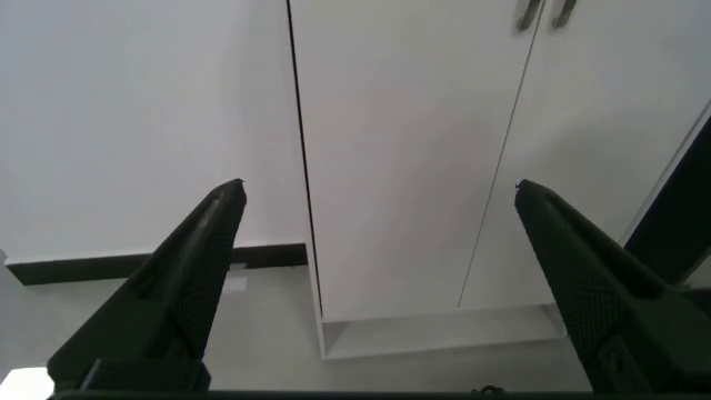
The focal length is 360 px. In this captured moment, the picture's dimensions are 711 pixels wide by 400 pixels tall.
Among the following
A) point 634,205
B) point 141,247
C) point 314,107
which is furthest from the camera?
point 141,247

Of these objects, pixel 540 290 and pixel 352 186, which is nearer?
pixel 352 186

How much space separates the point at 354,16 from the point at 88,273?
59.2 centimetres

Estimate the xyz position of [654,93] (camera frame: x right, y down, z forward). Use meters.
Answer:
(0.255, -0.095, 0.305)

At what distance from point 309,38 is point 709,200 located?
40.0cm

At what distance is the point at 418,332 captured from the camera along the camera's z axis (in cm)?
51.6

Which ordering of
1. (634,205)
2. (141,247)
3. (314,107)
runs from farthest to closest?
(141,247) > (634,205) > (314,107)

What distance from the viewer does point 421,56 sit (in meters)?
0.263

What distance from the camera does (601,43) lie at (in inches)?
10.73

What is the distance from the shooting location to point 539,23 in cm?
26.0

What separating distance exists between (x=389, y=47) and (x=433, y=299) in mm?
290

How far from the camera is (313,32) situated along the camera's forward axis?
0.244 m

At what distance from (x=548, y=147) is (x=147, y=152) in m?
0.467

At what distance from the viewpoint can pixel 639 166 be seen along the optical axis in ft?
1.173

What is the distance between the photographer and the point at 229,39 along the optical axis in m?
0.402

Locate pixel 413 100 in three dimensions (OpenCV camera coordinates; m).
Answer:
(0.046, -0.081, 0.281)

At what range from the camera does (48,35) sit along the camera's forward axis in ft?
1.253

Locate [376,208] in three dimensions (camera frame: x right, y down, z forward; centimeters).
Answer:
(2.1, 0.2, 33.9)

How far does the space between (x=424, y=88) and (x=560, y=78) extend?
0.110 m

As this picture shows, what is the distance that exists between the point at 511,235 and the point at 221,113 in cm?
36.9

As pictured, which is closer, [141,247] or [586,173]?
[586,173]

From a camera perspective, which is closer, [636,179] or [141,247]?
[636,179]

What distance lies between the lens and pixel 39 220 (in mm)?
515
